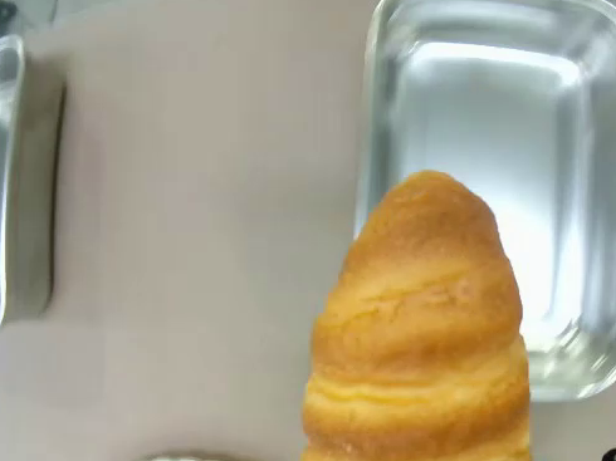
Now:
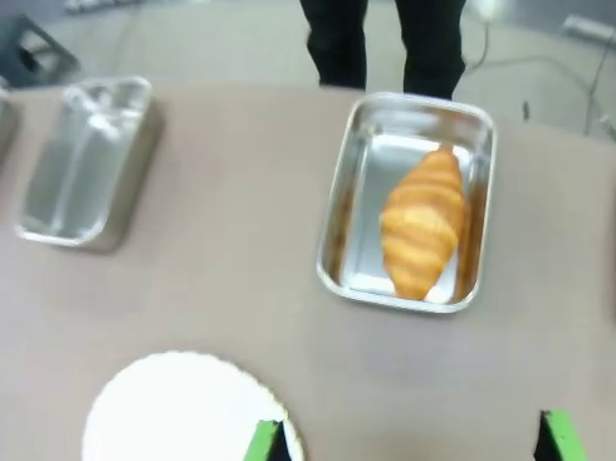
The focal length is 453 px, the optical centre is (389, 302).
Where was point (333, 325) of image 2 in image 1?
hidden
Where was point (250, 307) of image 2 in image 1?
[258, 365]
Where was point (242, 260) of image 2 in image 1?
[227, 293]
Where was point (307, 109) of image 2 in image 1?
[283, 13]
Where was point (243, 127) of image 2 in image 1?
[182, 64]
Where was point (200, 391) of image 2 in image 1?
out of view
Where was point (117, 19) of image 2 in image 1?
out of view
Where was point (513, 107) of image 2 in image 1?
out of view
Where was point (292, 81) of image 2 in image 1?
out of view
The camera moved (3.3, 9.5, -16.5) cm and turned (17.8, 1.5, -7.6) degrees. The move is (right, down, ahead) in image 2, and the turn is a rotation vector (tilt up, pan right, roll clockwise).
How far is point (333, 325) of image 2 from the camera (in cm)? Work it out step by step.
In image 1: hidden, so can't triangulate
Estimated depth ≈ 38.9 cm
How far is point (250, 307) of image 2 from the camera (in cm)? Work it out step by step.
In image 1: (258, 365)
Lens distortion: small
Without the rotation = (258, 365) rotated by (-17.8, -1.5, 7.6) degrees = (214, 499)
Disparity in y = 499 − 307 = 192 px
Pixels from centre = 499 − 302 = 197 px
Depth = (focal length × move down − pixels from centre × move ahead) ÷ disparity = (453 × 9.5 − 197 × (-16.5)) ÷ 192 = (4303.5 − (-3250.5)) ÷ 192 = 7554 ÷ 192 = 39.3 cm
